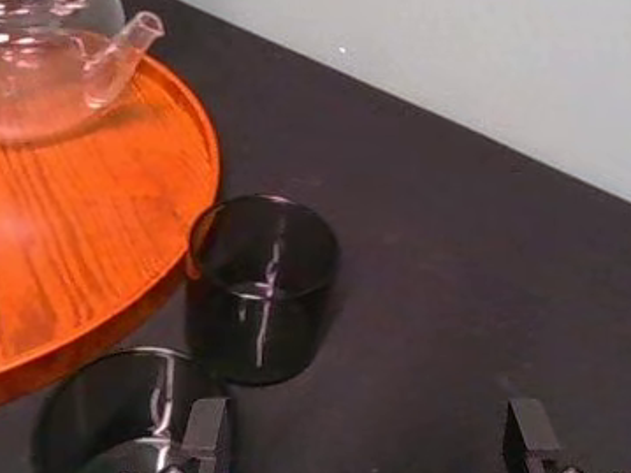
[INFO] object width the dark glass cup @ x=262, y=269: 6.1cm.
